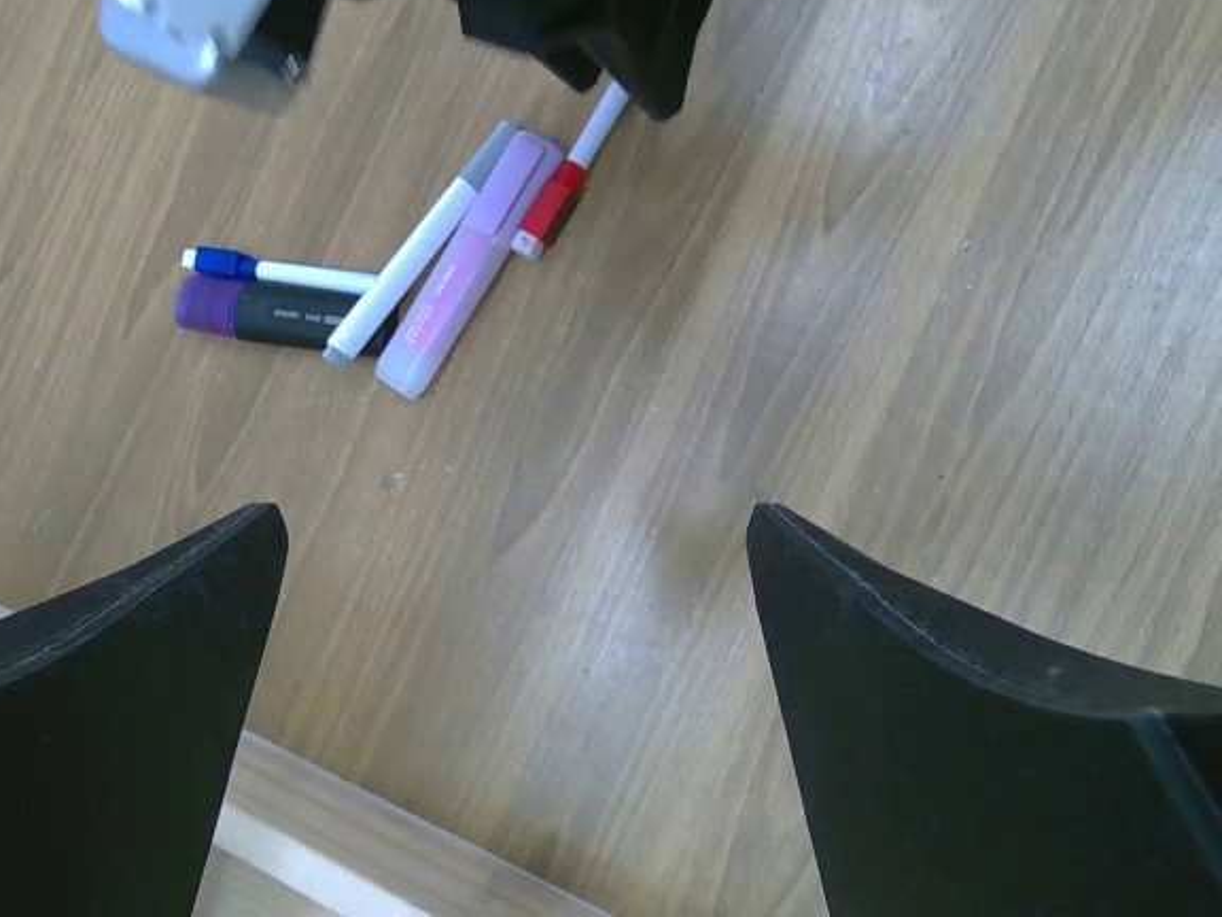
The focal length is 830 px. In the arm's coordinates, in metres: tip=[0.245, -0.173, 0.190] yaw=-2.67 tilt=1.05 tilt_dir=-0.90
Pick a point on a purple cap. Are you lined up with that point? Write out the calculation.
Purple cap: at (206, 300)
Where the gripper would land if lowered vertically: (686, 531)
Error right in the picture: about -0.208 m
Error up in the picture: about 0.104 m
Picture right, in the arm's axes = (cos(yaw), sin(yaw)) = (cos(-2.67), sin(-2.67)) = (-0.891, -0.454)
Picture up, in the arm's axes = (-sin(yaw), cos(yaw)) = (0.454, -0.891)
Move = error right * picture right + error up * picture up = -0.208 * (-0.891, -0.454) + 0.104 * (0.454, -0.891) = (0.233, 0.002) m
Target = tip + move = (0.245, -0.173) + (0.233, 0.002) = (0.478, -0.171) m
Distance to move = sqrt(0.233^2 + 0.002^2) = 0.233 m
Lined up (within 0.02 m)? 0.233 >= 0.02, so no
